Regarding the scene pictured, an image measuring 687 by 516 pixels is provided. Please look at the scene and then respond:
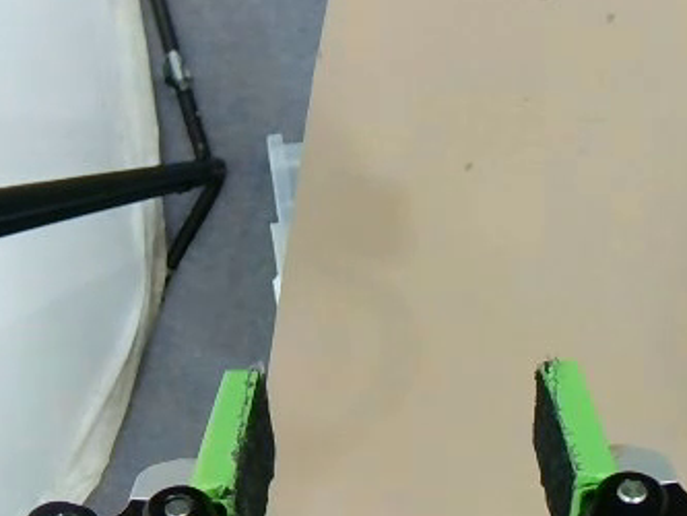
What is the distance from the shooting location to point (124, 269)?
125.1 centimetres

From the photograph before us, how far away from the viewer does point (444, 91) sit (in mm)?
327

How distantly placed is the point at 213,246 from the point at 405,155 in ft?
3.403

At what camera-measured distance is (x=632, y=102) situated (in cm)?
31.9

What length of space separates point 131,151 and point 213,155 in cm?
14.8

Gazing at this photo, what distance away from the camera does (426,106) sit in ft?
1.079

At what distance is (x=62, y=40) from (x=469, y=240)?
0.933 meters

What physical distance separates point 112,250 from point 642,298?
3.295 feet

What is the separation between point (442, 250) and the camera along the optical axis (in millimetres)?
339

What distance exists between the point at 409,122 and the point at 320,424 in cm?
15.0

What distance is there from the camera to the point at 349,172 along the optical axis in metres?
0.338

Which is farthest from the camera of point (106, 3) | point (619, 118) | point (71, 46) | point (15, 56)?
point (106, 3)

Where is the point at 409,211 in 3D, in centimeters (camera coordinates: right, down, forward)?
(3.0, -2.1, 33.8)

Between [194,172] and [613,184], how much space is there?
82.4 centimetres

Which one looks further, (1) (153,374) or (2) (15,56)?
(1) (153,374)

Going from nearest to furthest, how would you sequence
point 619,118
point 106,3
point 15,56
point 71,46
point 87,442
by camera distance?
point 619,118, point 15,56, point 71,46, point 106,3, point 87,442

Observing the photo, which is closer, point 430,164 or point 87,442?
point 430,164

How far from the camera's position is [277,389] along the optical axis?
14.12 inches

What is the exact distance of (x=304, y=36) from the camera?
124.0 cm

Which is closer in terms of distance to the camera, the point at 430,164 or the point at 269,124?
the point at 430,164

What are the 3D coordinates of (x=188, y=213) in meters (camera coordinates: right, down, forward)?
(-0.273, -0.075, 1.297)

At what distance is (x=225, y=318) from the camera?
1357mm

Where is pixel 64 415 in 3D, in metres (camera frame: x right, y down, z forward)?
(-0.465, 0.263, 1.171)
